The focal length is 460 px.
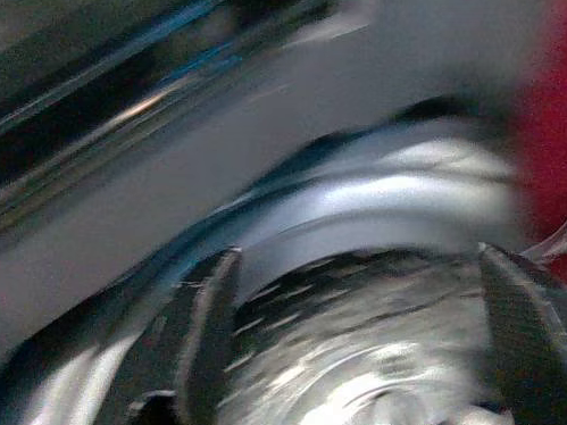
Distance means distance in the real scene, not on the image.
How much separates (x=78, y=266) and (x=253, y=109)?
11.4cm

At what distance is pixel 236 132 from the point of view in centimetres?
23.2

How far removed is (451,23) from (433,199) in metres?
0.125

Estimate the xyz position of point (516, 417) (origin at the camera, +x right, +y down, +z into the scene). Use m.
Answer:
(0.043, 0.038, 0.084)

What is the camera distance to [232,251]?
10.6 cm

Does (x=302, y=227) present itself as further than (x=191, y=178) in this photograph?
Yes

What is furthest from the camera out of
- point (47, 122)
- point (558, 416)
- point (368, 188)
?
point (368, 188)

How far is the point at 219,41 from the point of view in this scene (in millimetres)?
212

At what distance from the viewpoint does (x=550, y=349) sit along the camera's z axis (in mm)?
74

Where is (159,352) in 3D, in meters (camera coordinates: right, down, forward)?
(-0.020, 0.022, 0.075)

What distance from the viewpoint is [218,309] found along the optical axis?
0.090 metres

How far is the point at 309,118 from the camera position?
25.3cm

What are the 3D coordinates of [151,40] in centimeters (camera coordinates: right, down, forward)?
(-5.8, -7.6, 20.4)

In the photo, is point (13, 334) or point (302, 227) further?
point (302, 227)

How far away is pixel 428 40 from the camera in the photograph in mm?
237

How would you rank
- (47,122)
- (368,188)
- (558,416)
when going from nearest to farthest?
(558,416)
(47,122)
(368,188)

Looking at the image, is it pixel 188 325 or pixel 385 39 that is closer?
pixel 188 325

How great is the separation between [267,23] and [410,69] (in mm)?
85

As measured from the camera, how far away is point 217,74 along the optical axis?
0.704ft

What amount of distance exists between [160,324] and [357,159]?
24.8 cm

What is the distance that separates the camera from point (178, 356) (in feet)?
0.240

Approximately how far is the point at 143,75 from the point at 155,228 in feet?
0.253

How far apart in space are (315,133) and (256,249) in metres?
0.104
